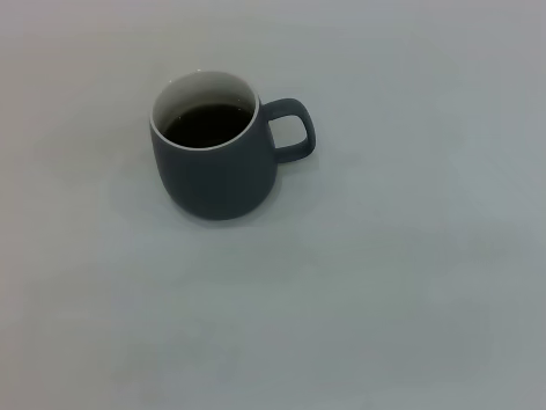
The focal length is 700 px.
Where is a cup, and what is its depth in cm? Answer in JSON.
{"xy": [222, 180], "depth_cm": 50.9}
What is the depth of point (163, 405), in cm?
48.0
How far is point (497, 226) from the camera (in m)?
0.547
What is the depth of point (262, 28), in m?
0.649
